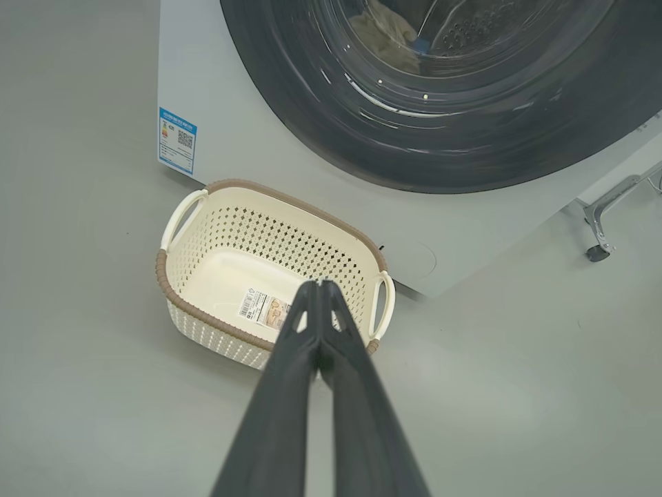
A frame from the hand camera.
the point at (150, 84) or the point at (514, 437) nearer camera: point at (514, 437)
camera proximity the point at (645, 299) vs the point at (494, 179): point at (494, 179)
range to the point at (402, 255) (centimeters): 60
the point at (396, 110) depth (centimeters): 40
estimated 3D distance, the point at (494, 179) to the point at (400, 175) (centimeters): 11
3D dist the point at (150, 84) to the point at (514, 437) (centimeters): 104
the point at (400, 175) camera depth (centimeters): 43
